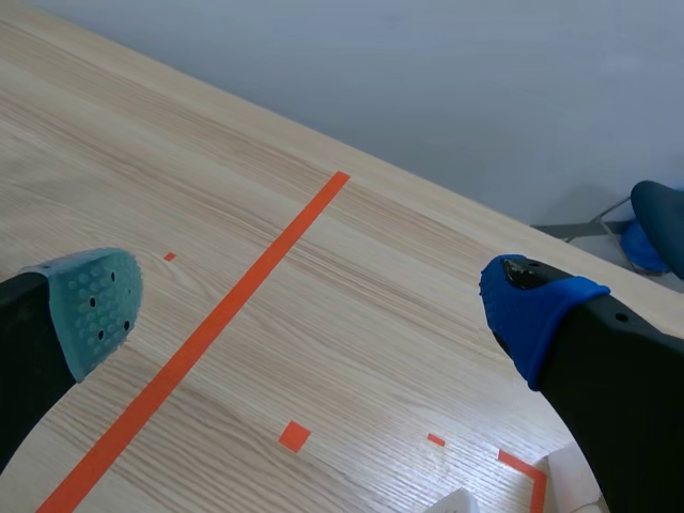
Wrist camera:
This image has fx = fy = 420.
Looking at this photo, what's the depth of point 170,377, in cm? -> around 34.1 centimeters
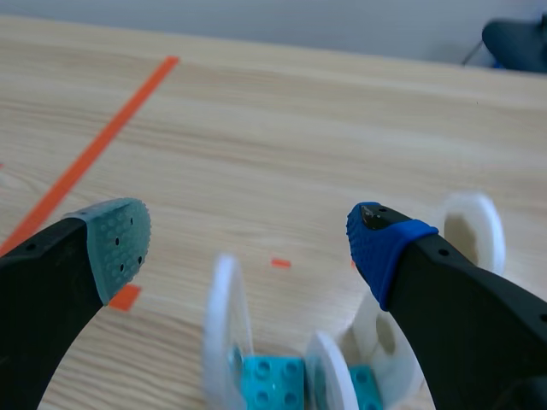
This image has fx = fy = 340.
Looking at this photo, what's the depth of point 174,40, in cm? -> around 48.6 centimeters
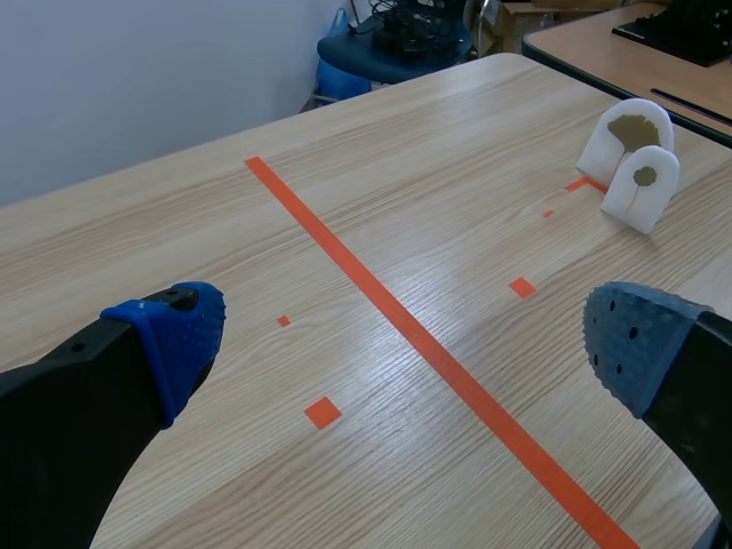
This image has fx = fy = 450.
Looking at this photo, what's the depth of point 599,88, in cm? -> around 69.8 centimeters
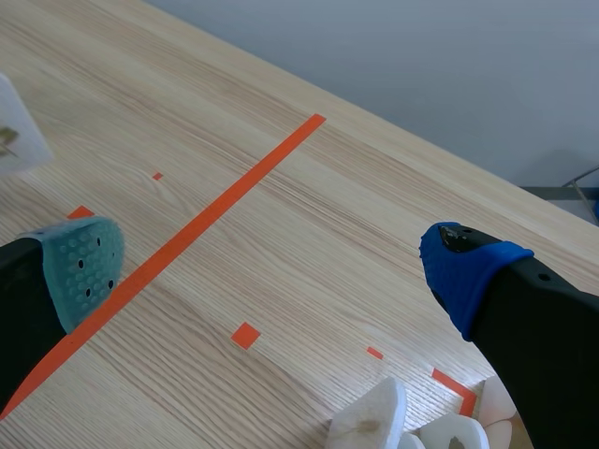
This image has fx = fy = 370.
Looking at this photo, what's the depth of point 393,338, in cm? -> around 35.2 centimeters
